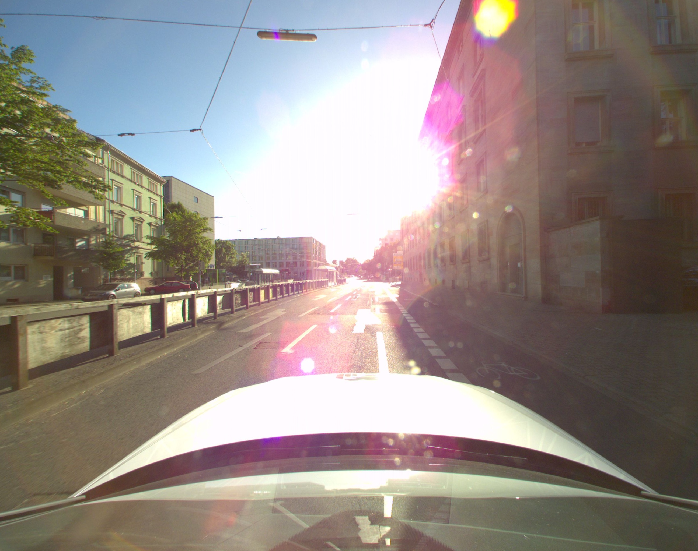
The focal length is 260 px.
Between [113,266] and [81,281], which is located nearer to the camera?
[113,266]

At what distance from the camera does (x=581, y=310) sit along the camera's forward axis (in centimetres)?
920

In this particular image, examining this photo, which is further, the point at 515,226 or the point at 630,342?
the point at 515,226

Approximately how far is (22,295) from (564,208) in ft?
116

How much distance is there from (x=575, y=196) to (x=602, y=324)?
651cm

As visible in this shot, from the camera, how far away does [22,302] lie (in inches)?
774

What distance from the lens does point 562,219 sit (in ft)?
36.2

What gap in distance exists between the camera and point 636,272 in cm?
836

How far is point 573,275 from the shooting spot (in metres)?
9.78

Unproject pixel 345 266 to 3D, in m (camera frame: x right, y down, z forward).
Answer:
(-2.21, -1.94, 65.24)

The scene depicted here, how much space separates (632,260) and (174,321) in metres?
13.8

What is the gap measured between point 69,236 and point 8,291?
22.0ft

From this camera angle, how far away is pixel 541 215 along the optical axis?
36.4 feet

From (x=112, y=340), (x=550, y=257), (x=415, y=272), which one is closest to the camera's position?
(x=112, y=340)

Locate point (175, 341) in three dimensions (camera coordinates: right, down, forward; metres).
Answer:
(-4.01, 1.50, 5.88)

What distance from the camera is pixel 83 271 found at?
25.1 metres

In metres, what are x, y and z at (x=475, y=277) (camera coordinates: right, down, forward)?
(8.59, 0.25, 18.53)

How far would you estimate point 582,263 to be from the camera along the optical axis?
933 centimetres

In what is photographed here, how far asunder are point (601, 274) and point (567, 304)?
1922 mm

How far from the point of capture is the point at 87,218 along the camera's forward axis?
25695mm

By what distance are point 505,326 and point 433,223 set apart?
2526cm

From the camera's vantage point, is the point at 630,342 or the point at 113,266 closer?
the point at 630,342

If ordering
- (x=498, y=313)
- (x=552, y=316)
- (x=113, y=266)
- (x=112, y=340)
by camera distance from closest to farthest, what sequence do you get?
(x=112, y=340), (x=552, y=316), (x=498, y=313), (x=113, y=266)
